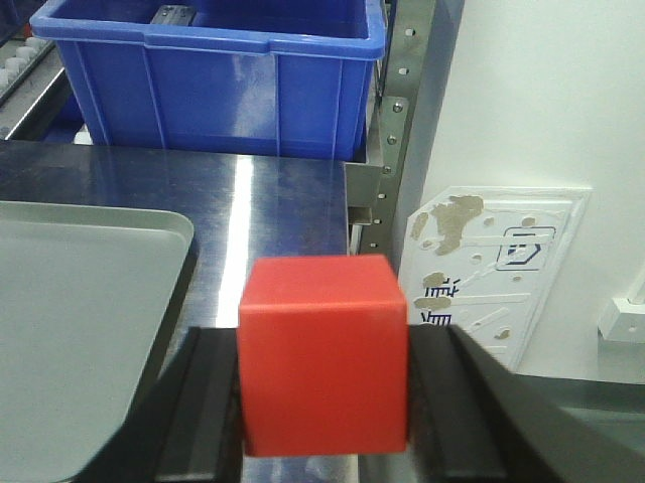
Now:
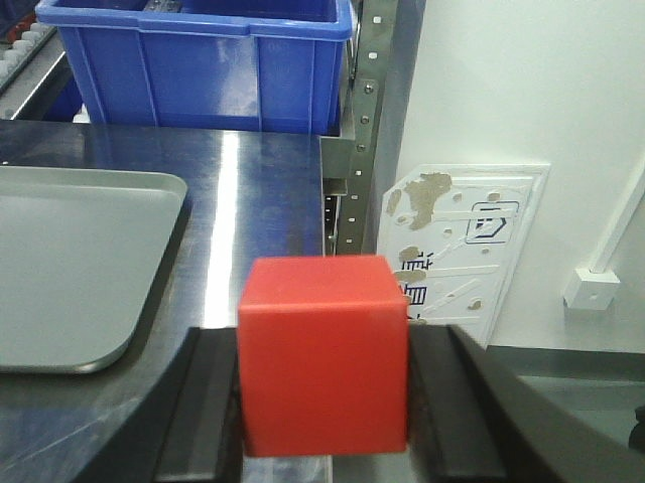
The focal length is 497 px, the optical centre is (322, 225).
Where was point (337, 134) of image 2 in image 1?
[363, 160]
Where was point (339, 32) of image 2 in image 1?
[370, 51]
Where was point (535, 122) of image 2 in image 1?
[578, 143]
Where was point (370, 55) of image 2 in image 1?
[400, 71]
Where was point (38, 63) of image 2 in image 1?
[40, 75]
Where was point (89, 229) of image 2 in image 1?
[79, 281]
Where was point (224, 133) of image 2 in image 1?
[238, 158]
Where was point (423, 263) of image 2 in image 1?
[449, 289]
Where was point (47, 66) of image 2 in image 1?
[48, 79]
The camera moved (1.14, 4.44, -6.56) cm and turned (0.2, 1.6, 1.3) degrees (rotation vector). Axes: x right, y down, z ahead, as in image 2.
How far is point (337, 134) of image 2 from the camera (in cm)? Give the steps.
Match in image 1: (363, 160)
Lens distortion: small
With the camera's turn undone = (363, 160) rotated by (-0.2, -1.6, -1.3) degrees = (348, 161)
Disparity in y = 161 - 134 = 27 px
Pixels from centre = 161 - 225 = -64 px
Depth = (focal length · move down - pixels from centre · move ahead) / disparity = (497 · 4.44 - (-64) · (-6.56)) / 27 = (2206.68 - 419.84) / 27 = 1786.84 / 27 = 66.2 cm
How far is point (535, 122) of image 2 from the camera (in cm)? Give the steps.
Match in image 1: (578, 143)
Lens distortion: small
With the camera's turn undone = (578, 143) rotated by (-0.2, -1.6, -1.3) degrees = (559, 140)
Disparity in x = 559 - 535 = 24 px
Pixels from centre = 559 - 322 = 237 px
Depth = (focal length · move right - pixels from centre · move ahead) / disparity = (497 · 1.14 - 237 · (-6.56)) / 24 = (566.58 - (-1554.72)) / 24 = 2121.3 / 24 = 88.4 cm
